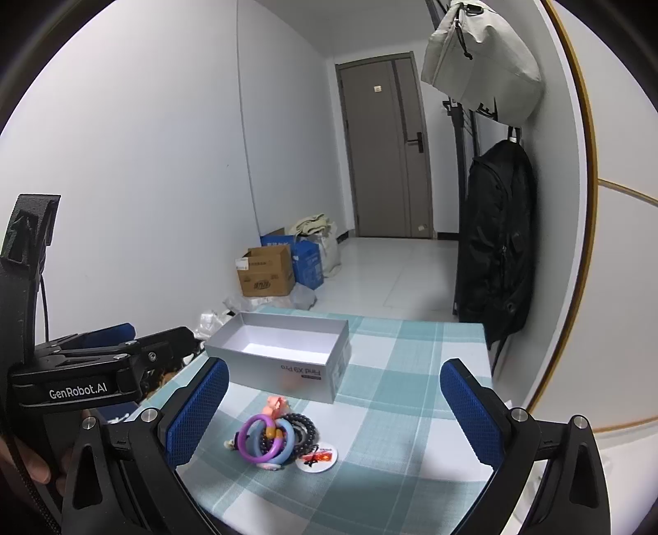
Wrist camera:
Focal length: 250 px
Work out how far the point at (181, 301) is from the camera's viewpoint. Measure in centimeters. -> Depth: 100.4 centimeters.
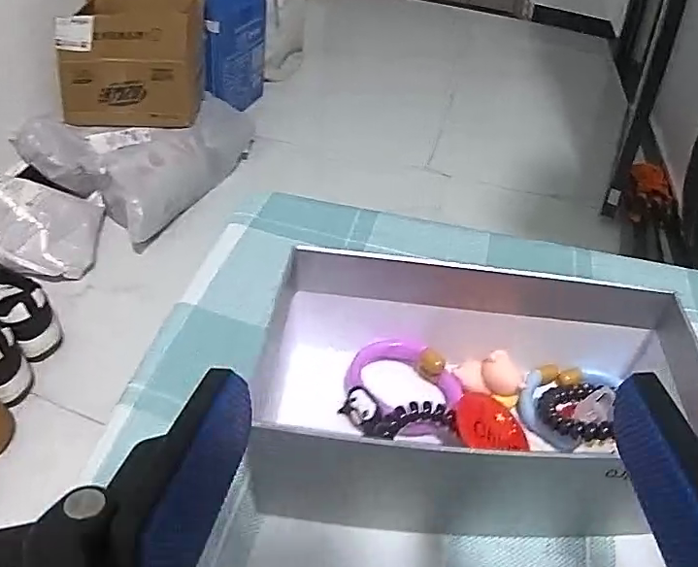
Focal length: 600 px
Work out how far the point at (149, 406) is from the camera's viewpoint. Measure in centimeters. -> Depth: 25.9 centimeters.
